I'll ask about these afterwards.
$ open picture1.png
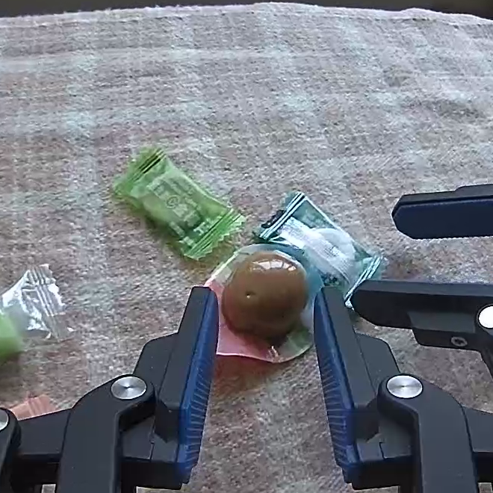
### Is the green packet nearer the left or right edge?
left

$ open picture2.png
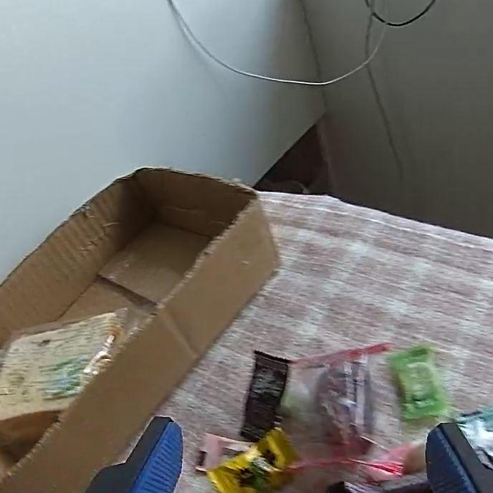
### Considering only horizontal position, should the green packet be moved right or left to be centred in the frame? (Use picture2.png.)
left

